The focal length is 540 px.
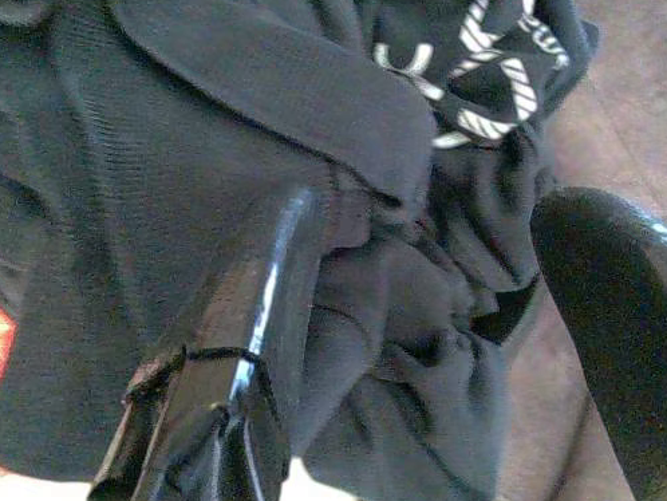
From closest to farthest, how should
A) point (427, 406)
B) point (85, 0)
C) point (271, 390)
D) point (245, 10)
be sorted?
point (271, 390) < point (85, 0) < point (245, 10) < point (427, 406)

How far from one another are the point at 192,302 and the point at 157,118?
2.22 inches

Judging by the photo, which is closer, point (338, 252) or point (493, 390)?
point (338, 252)

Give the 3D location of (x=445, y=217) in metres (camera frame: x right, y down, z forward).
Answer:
(0.041, -0.012, 0.200)

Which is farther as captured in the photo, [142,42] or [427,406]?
[427,406]

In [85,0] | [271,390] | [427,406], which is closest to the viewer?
[271,390]

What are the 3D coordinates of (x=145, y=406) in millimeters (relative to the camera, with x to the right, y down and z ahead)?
(-22, 18, 63)

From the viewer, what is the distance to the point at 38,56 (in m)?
0.10

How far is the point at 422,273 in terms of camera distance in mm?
168

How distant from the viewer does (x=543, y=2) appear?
188mm

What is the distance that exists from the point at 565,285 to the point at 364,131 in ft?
0.19

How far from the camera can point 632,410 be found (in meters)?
0.07

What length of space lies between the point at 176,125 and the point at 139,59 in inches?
0.62

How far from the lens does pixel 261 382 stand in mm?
65

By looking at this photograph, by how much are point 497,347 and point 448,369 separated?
0.04 metres

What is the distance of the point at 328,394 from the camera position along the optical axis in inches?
5.11

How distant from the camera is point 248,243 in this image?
0.254ft

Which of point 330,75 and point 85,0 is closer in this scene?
point 85,0

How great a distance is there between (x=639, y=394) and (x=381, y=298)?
8.1cm

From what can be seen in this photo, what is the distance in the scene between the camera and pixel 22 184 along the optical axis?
10.9cm

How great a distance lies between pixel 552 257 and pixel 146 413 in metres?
0.07

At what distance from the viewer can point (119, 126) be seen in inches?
4.27

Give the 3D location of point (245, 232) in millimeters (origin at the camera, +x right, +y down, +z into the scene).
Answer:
(-13, -3, 81)
